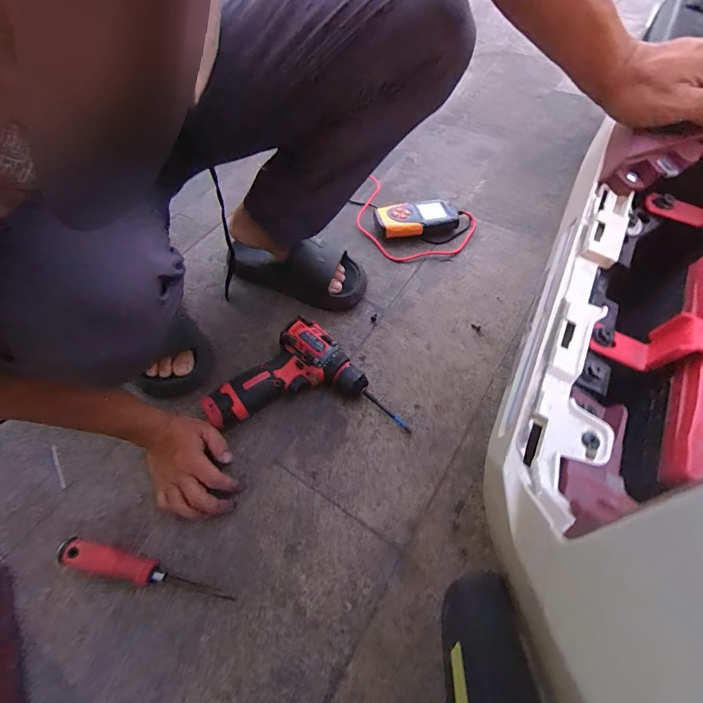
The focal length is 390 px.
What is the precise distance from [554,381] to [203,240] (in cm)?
68.3

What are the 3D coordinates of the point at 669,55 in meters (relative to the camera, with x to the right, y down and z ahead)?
(0.244, -0.227, 0.295)

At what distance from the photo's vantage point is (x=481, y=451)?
1.669 ft

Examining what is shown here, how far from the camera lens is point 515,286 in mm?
659

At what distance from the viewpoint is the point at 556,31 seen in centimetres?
30.7

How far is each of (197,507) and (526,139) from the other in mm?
989

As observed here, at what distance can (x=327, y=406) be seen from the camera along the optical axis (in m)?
0.552

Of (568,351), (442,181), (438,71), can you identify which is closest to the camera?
(568,351)

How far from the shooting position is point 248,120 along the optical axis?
0.482 metres

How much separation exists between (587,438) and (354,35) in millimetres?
421

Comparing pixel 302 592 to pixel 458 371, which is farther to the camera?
pixel 458 371

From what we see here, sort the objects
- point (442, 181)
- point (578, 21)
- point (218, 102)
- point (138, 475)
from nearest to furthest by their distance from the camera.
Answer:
point (578, 21) < point (218, 102) < point (138, 475) < point (442, 181)

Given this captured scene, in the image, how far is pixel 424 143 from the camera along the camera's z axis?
88.0 centimetres

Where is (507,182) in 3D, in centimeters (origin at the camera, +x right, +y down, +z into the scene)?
(32.8, -35.6, 81.3)

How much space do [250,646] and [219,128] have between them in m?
0.602

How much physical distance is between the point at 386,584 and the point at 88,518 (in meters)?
0.372

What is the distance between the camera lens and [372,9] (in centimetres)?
36.6

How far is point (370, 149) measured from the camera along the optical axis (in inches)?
18.75

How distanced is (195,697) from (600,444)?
1.451 feet

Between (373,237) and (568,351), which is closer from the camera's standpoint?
(568,351)

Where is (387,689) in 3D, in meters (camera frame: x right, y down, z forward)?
(0.036, 0.339, 0.386)

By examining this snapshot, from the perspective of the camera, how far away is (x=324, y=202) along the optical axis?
0.546 meters

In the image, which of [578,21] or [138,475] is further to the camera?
[138,475]
